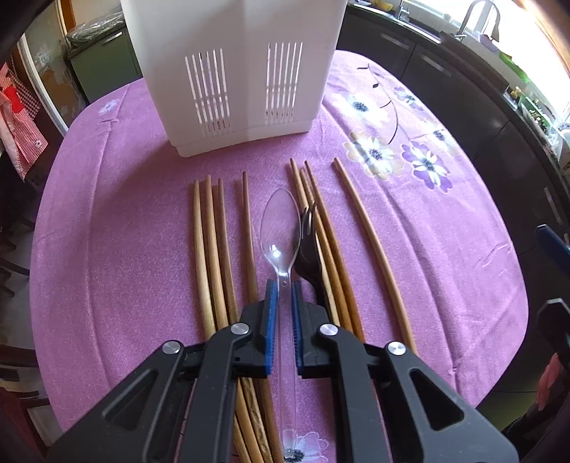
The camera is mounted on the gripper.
Prompt: The white slotted utensil holder seen at (231, 71) — depth? In mm, please.
Response: Approx. 114 mm

Prompt: The black fork seen at (307, 242) — depth? In mm, please.
Response: Approx. 149 mm

Prompt: Pixel (240, 279) — depth? In mm, please.
Response: Approx. 141 mm

Prompt: Pixel (184, 172) — depth? In mm, please.
Response: Approx. 171 mm

Prompt: Pixel (438, 149) — depth? In mm, please.
Response: Approx. 215 mm

Prompt: Pixel (377, 124) — depth? In mm, please.
Response: Approx. 216 mm

Prompt: ok so pixel (435, 197) and pixel (433, 291), which one is further away from the camera in this shot
Response: Pixel (435, 197)

Prompt: the depth at pixel (201, 227)? In mm, please.
Response: Approx. 150 mm

